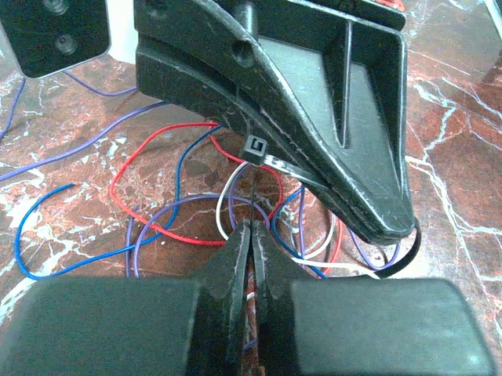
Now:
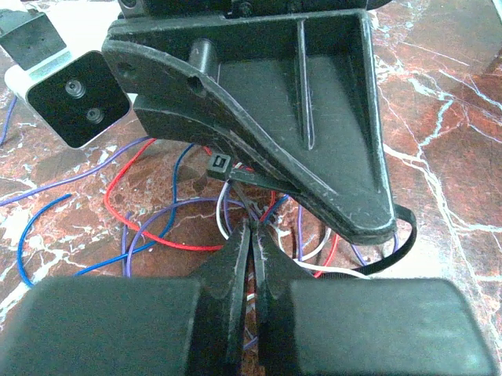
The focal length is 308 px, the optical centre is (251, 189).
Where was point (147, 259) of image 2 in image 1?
[160, 252]
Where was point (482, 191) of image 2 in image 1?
[485, 195]
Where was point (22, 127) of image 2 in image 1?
[28, 115]
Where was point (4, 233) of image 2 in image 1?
[10, 222]
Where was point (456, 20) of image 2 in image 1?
[457, 31]
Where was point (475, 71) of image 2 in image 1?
[476, 81]
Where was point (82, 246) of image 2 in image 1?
[93, 237]
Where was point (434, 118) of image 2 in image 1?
[438, 124]
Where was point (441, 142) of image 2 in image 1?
[445, 147]
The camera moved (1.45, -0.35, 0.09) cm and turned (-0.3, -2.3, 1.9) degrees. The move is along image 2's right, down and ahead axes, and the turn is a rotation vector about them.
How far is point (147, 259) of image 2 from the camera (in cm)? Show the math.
In image 1: (160, 252)
Lens distortion: small
Without the rotation = (160, 252) rotated by (0.3, 2.3, -1.9) degrees = (175, 252)
Shift in x = 175 − 147 = 28 px
Pixels from centre = 175 − 251 = -76 px
Depth = (focal length × move right − pixels from centre × move ahead) / shift = (308 × 1.45 − (-76) × 0.09) / 28 = (446.6 − (-6.84)) / 28 = 453.44 / 28 = 16.2 cm
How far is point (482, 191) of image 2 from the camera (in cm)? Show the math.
In image 1: (485, 195)
Lens distortion: small
Without the rotation = (485, 195) rotated by (0.3, 2.3, -1.9) degrees = (505, 185)
Shift in x = 505 − 482 = 23 px
Pixels from centre = 505 − 251 = 254 px
Depth = (focal length × move right − pixels from centre × move ahead) / shift = (308 × 1.45 − 254 × 0.09) / 23 = (446.6 − 22.86) / 23 = 423.74 / 23 = 18.4 cm
